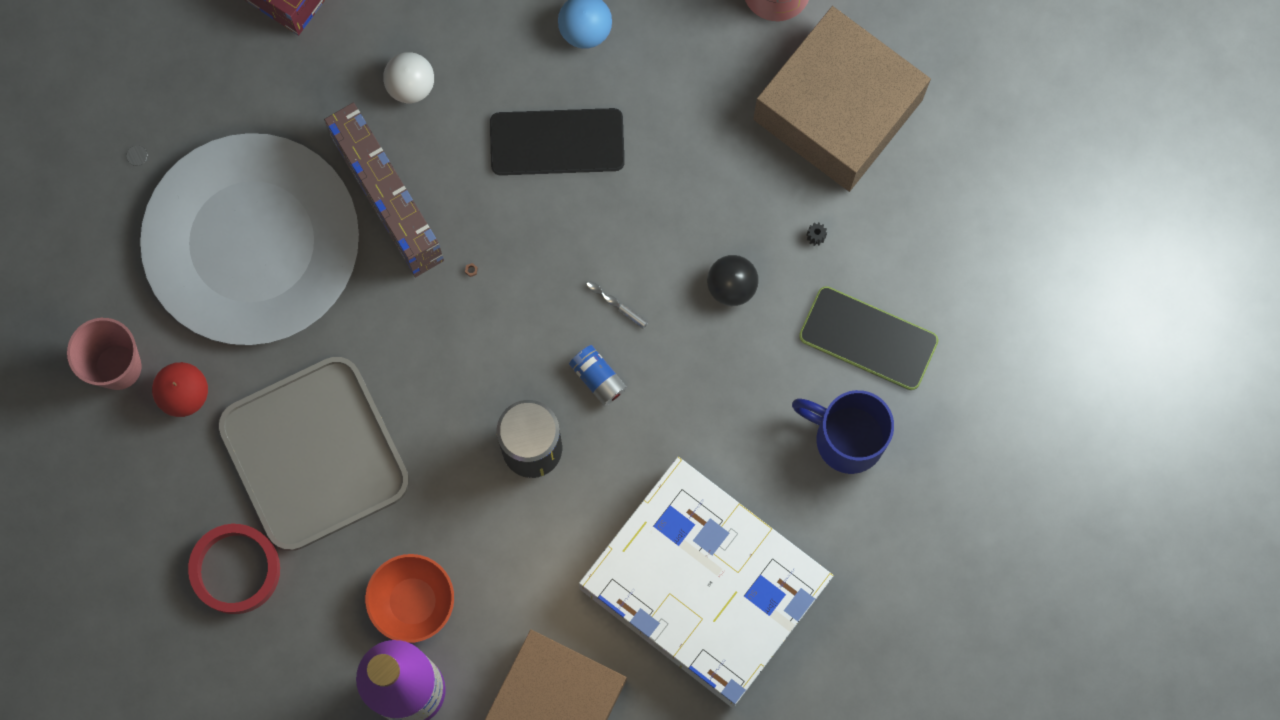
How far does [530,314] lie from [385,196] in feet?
0.687

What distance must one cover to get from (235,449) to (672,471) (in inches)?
18.98

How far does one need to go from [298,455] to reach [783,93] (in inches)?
26.06

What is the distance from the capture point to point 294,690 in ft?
8.687

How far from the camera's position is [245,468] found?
2692 mm

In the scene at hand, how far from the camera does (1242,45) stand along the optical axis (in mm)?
2796

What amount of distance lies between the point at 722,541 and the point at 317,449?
45.8cm

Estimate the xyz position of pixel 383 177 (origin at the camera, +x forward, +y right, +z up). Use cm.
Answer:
(267.0, -27.8, 19.8)

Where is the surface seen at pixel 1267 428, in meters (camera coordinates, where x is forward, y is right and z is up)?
(2.709, 0.690, -0.075)

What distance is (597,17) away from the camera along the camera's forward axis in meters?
2.739

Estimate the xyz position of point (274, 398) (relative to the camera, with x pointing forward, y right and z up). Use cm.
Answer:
(270.7, -40.2, -4.2)

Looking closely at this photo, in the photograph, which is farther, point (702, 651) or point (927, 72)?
point (927, 72)

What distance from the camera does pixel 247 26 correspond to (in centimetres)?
279.5

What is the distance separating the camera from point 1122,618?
2.667 m

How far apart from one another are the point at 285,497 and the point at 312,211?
1.056 feet

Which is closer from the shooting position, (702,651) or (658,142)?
(702,651)

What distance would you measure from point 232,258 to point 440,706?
54.9 centimetres

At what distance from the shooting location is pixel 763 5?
9.031 ft

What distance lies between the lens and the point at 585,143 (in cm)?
276.1

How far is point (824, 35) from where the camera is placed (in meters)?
2.710
